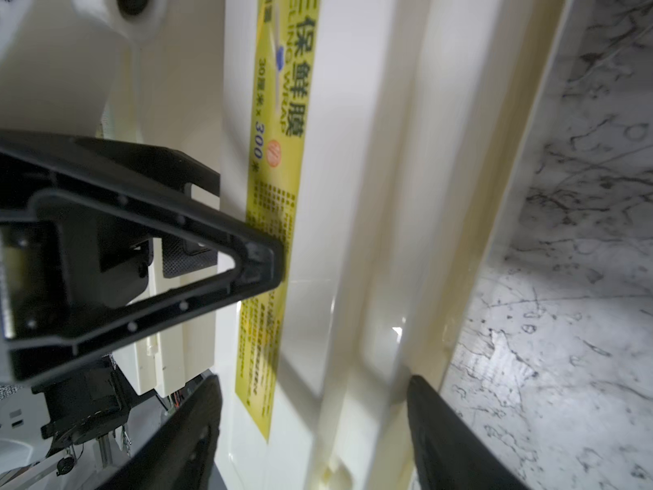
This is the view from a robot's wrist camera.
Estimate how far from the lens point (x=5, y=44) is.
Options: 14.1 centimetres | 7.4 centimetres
7.4 centimetres
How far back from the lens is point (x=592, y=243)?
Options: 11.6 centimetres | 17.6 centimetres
11.6 centimetres
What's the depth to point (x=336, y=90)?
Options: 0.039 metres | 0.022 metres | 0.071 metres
0.071 metres
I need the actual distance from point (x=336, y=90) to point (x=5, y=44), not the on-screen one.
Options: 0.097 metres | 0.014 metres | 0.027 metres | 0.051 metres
0.097 metres
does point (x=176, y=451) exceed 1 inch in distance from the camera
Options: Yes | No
Yes
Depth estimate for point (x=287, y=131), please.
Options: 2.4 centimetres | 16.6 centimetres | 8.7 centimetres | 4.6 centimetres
8.7 centimetres
